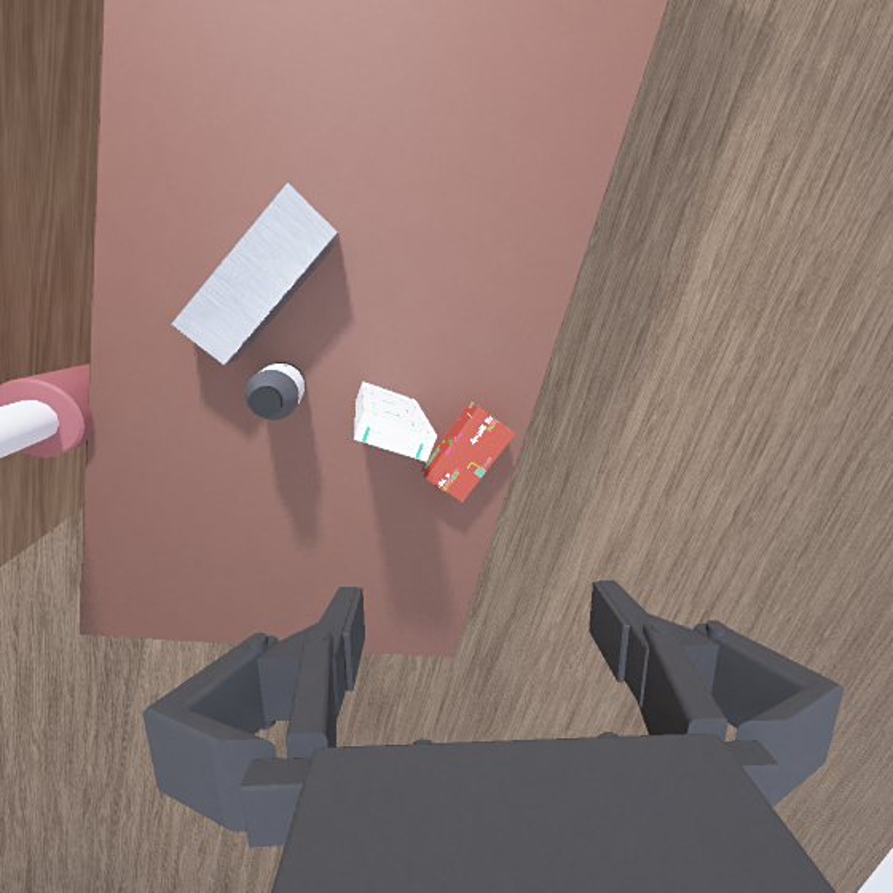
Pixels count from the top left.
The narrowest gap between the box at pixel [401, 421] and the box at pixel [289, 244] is 12.5cm.
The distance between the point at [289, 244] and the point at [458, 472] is 32.7cm.
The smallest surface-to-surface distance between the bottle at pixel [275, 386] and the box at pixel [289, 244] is 2.9cm.
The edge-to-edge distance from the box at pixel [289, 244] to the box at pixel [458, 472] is 25.0cm.
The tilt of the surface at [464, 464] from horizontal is 0°.
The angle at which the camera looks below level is 68°.
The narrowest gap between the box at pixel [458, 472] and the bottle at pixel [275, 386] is 18.4cm.
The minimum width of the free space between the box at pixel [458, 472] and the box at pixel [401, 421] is 5.6cm.
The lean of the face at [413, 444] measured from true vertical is 90°.
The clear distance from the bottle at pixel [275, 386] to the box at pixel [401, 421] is 6.3cm.
